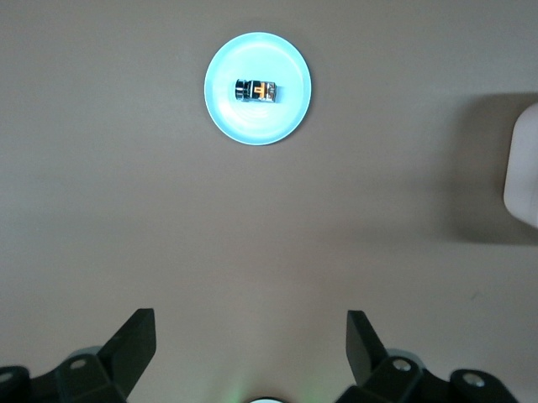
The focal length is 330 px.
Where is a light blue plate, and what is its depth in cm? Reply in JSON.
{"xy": [252, 128], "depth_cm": 58.3}
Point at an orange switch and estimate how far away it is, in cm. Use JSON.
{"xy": [257, 90], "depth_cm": 54.0}
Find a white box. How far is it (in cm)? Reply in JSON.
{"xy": [525, 168], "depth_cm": 48.3}
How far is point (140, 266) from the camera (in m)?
0.665
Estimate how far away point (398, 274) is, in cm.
60.9
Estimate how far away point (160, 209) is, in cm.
63.6
